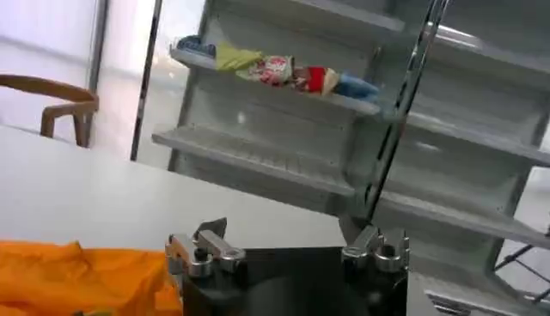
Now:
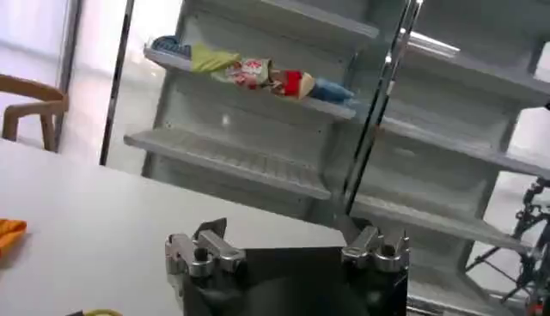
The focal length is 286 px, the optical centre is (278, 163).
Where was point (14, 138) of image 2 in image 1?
[50, 136]
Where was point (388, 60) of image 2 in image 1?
[414, 54]
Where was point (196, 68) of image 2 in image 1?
[221, 66]
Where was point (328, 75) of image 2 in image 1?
[351, 71]
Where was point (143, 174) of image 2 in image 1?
[168, 169]
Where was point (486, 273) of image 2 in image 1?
[518, 273]
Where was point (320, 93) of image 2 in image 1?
[344, 88]
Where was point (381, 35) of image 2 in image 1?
[406, 28]
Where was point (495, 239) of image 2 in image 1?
[526, 237]
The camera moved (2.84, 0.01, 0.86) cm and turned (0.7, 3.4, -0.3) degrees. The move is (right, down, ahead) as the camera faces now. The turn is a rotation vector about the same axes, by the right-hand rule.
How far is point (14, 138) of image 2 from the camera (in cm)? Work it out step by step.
In image 1: (50, 136)
Lens distortion: small
Corrected for the turn = (50, 136) rotated by (-0.7, -3.4, 0.3) degrees = (21, 137)
Shift in x = 21 - 14 = 7 px, too small to triangulate
Depth by eye: about 119.9 cm
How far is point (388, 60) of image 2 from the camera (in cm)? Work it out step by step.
In image 1: (414, 54)
Lens distortion: small
Corrected for the turn = (414, 54) rotated by (-0.7, -3.4, 0.3) degrees = (394, 61)
Shift in x = 394 - 388 = 6 px, too small to triangulate
Depth by eye: about 101.6 cm
